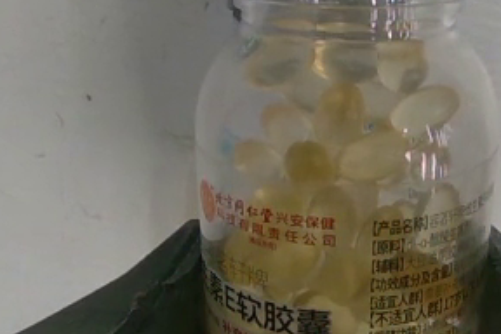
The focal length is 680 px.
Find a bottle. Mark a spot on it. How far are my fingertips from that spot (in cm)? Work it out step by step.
Where the fingertips would meet: pixel (347, 232), depth ≈ 14.9 cm
Bottle: pixel (348, 108), depth ≈ 9.4 cm
Ahead = object depth - fingertip depth = 9.4 - 14.9 = -5.5 cm
Right of the fingertips ≈ 0.0 cm
Down from the fingertips ≈ -2.4 cm
Total distance = sqrt(ahead^2 + right^2 + down^2) = sqrt((-5.5)^2 + 0.0^2 + (-2.4)^2) = 6.0 cm
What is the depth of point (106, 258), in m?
0.22
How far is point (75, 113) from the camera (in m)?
0.19
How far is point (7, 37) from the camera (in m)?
0.18
